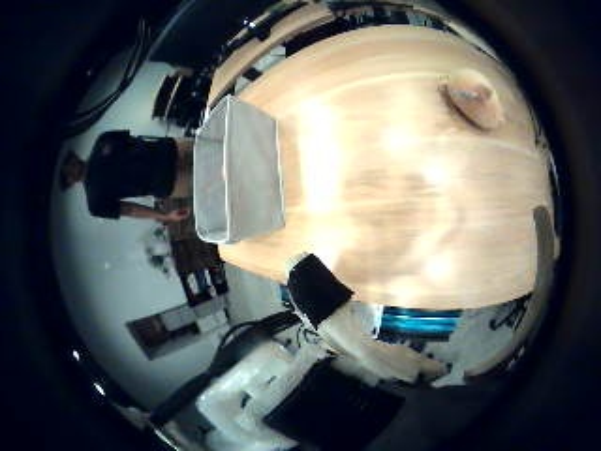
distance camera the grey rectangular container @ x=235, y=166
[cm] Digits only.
25.1

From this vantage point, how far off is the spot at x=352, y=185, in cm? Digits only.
26.5

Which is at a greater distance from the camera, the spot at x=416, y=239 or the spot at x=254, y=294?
spot at x=254, y=294

